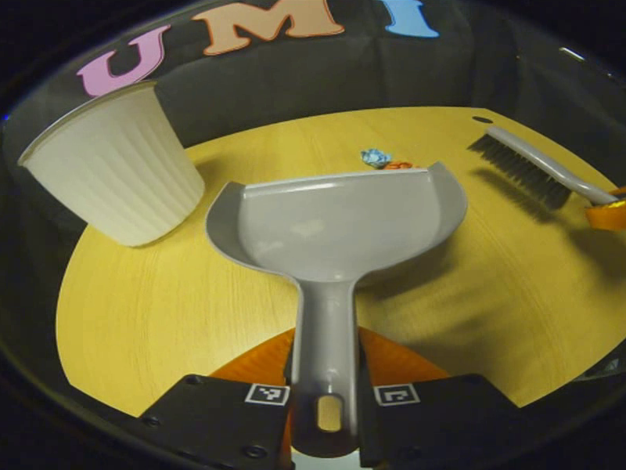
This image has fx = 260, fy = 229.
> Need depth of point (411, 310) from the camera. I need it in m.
Somewhere near 0.175 m.
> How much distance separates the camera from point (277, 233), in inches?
The camera is 8.7 in from point (277, 233).
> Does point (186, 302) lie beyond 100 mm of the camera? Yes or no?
Yes.
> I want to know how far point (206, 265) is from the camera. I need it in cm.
24.4 cm or so.
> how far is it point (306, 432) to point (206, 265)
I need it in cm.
Roughly 21.4 cm.
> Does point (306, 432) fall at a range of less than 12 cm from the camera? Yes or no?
Yes.
